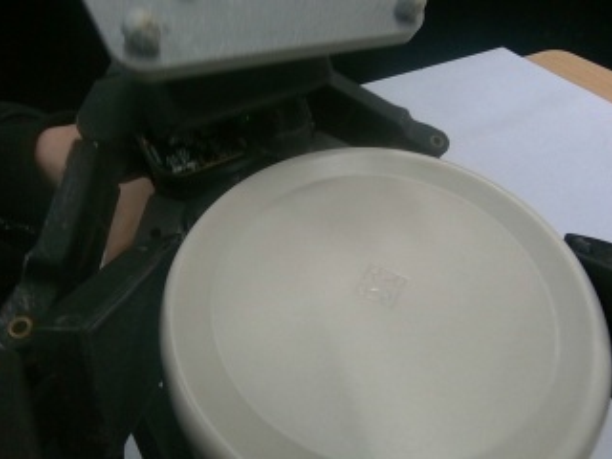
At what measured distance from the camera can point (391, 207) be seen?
0.280 ft

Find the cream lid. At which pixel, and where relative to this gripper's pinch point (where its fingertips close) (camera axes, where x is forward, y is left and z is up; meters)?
(387, 316), offset (-0.041, 0.002, -0.008)

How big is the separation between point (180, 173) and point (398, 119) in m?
0.07

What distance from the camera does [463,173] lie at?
9.0 centimetres

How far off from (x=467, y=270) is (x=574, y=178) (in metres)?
0.34

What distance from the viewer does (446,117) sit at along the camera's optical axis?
432 millimetres

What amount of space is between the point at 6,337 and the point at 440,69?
20.73 inches

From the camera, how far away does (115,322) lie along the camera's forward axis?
2.63 inches

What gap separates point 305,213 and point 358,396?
37 millimetres

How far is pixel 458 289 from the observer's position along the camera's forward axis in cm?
7.4

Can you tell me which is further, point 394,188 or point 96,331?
point 394,188

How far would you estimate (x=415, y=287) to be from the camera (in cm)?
7.4

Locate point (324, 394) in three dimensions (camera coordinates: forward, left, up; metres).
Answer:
(0.063, -0.003, -0.025)

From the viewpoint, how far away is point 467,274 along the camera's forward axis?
7.5cm

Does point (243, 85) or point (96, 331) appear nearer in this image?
point (96, 331)

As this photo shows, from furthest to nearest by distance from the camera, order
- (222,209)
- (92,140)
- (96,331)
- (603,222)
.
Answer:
(603,222), (92,140), (222,209), (96,331)

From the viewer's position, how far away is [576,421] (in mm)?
59

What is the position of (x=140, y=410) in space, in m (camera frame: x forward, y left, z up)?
(0.074, 0.029, -0.032)
